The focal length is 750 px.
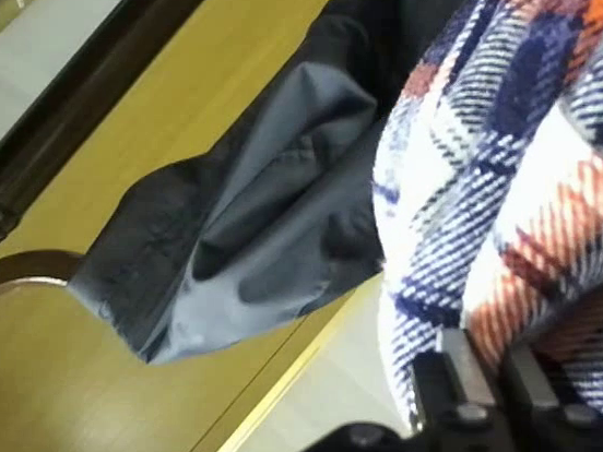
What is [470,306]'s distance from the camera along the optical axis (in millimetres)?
153

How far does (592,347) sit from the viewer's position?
0.150 metres

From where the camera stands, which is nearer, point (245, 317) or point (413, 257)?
point (413, 257)

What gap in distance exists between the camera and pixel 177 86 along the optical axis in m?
2.310

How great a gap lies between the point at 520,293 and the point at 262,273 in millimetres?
213

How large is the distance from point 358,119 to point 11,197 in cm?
24.2

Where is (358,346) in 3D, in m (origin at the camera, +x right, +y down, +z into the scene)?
(0.196, 0.411, 2.507)

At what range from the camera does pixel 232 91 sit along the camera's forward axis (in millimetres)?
2334

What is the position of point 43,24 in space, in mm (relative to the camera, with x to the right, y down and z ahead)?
(-847, -659, 2573)

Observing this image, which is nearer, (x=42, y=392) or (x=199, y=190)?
(x=199, y=190)

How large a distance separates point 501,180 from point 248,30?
2.286 metres

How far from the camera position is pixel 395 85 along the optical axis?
37.5cm

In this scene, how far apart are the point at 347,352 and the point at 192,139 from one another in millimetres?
863

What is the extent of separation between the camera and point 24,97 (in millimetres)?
2514

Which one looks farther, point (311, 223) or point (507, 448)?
point (311, 223)

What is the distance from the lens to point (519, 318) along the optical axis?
147 millimetres

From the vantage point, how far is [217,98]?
232.6cm
